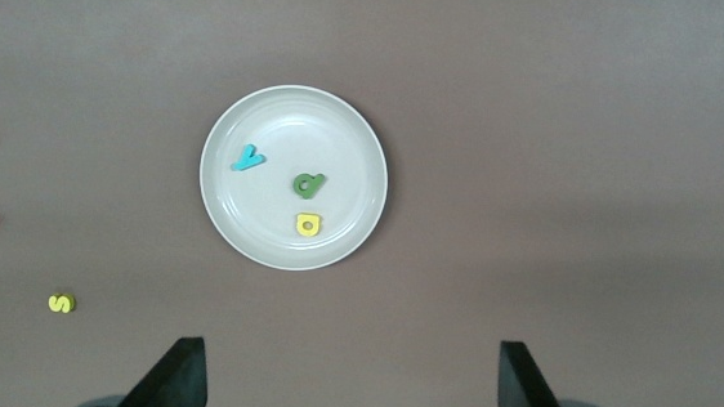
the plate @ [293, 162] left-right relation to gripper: left
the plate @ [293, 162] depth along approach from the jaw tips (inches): 15.1
